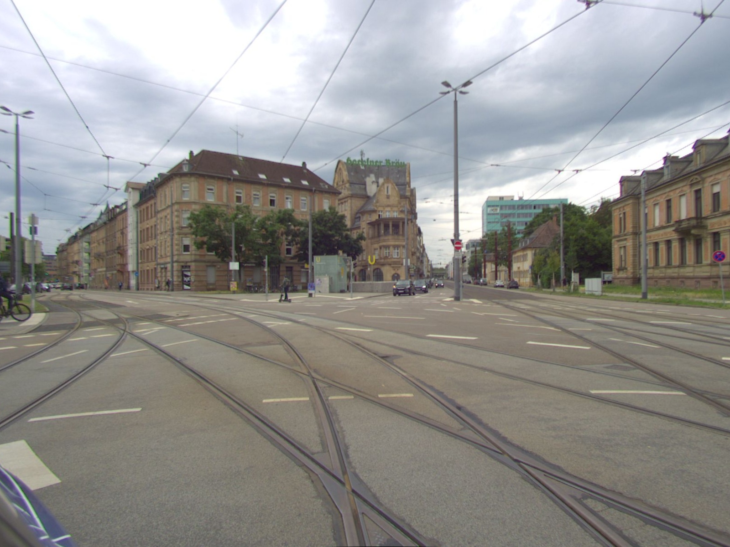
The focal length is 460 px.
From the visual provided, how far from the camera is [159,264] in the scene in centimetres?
6814

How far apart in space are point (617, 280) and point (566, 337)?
5229cm

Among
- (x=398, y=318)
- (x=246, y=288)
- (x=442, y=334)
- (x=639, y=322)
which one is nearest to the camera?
(x=442, y=334)

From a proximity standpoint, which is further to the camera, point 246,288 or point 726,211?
point 246,288

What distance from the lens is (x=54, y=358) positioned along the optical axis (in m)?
9.63

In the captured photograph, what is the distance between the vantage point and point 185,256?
6139cm

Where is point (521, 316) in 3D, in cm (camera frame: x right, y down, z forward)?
(654, 173, 1873)

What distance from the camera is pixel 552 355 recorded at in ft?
28.5

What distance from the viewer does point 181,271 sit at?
6149cm

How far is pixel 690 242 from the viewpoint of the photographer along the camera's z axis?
41.4 meters

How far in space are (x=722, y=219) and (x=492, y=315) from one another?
30.7 metres

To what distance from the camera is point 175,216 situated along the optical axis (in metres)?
61.5

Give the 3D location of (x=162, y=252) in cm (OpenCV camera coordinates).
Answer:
(-2933, -291, 6735)

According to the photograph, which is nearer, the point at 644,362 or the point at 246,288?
the point at 644,362

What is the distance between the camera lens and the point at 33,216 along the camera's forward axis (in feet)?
75.8

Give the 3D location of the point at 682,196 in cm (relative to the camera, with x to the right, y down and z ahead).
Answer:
(3093, -728, 4299)

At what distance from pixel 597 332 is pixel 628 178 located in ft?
169

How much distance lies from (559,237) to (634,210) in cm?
2055

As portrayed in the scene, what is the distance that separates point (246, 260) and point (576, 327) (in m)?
48.1

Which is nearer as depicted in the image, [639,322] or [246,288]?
[639,322]

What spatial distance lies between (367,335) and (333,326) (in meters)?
3.17

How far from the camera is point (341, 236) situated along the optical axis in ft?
205

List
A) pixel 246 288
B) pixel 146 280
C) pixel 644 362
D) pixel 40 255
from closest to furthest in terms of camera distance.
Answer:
pixel 644 362 < pixel 40 255 < pixel 246 288 < pixel 146 280
